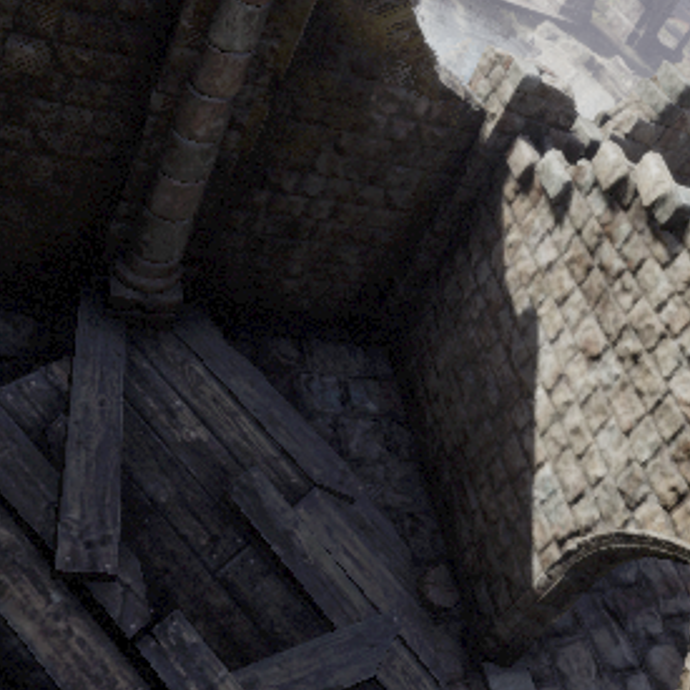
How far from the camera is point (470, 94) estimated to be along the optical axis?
38.1ft

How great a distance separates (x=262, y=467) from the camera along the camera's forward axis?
11.9 m

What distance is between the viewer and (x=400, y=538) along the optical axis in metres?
12.3

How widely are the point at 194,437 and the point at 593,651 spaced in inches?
262

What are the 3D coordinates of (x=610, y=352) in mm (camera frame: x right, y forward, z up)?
(3255, 9559, -64)

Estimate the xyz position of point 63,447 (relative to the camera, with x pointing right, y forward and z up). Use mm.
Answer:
(-3313, 10405, -1146)

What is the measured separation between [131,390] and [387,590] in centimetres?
445

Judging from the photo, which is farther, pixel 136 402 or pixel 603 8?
pixel 603 8

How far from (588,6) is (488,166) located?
38.7m

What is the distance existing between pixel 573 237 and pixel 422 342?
3.97 meters

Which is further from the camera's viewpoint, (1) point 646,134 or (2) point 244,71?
(1) point 646,134

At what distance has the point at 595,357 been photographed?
9788 millimetres

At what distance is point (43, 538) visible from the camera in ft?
31.7

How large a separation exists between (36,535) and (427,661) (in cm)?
518

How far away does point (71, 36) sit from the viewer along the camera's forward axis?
9.49 m

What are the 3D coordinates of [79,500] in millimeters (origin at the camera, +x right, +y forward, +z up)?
(-2974, 9959, -1689)

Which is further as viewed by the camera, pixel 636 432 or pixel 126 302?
pixel 126 302

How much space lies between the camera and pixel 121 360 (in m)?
11.6

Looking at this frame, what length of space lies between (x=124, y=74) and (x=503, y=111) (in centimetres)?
526

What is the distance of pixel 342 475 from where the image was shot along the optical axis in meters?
12.4

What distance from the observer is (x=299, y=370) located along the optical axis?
1370 cm

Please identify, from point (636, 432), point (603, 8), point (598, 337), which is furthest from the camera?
point (603, 8)

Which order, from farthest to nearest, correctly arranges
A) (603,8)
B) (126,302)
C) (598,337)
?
(603,8), (126,302), (598,337)
